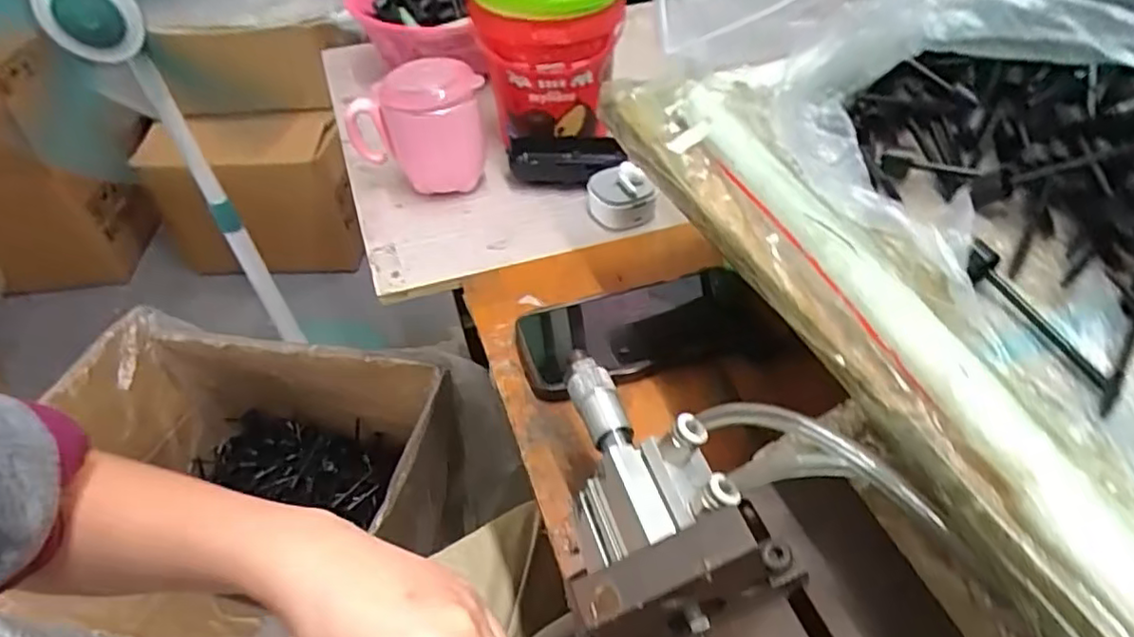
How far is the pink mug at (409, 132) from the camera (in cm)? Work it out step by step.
Endpoints: (344, 124), (483, 124)
Real size ≈ 12.1 cm
Size in the image = 483 - 344 = 139 px
Focal length ≈ 640 px
Distance = focal length × real size / size in the image = 640 × 12.1 / 139 = 55.7 cm
